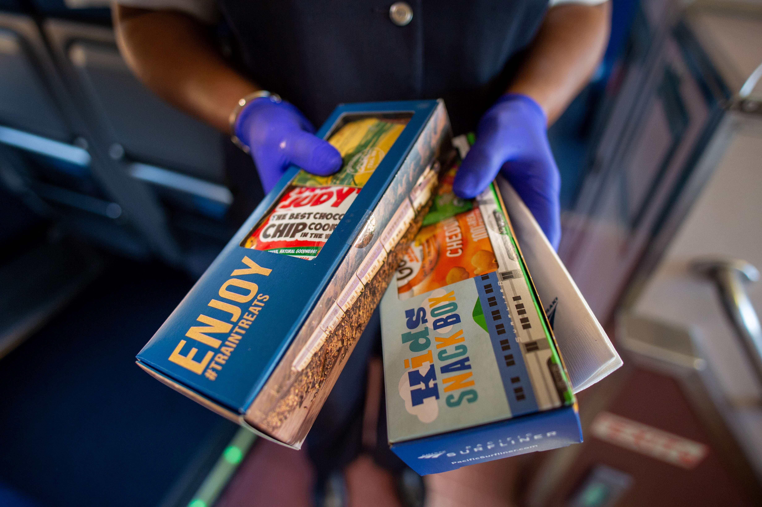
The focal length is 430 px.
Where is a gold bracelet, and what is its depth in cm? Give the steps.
Location: (241, 108)
Endpoints: (230, 139), (263, 90)
Apparent span = √((263 − 230)² + (139 − 90)²) = 59 px
Physical span ≈ 6.3 cm
Distance from the camera = focal length × physical span / apparent span = 430 × 6.3 / 59 = 45.9 cm
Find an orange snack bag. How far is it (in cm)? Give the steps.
Location: (446, 255)
Endpoints: (397, 284), (486, 231)
Apparent span = √((486 − 397)² + (284 − 231)²) = 104 px
Physical span ≈ 7.7 cm
Distance from the camera = focal length × physical span / apparent span = 430 × 7.7 / 104 = 31.8 cm
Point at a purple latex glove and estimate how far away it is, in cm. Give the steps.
Location: (515, 159)
Endpoints: (492, 106), (555, 247)
Apparent span = √((555 − 492)² + (247 − 106)²) = 154 px
Physical span ≈ 14.5 cm
Distance from the camera = focal length × physical span / apparent span = 430 × 14.5 / 154 = 40.5 cm
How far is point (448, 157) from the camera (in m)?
0.394
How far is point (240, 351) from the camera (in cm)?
24.4
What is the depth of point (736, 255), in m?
0.447
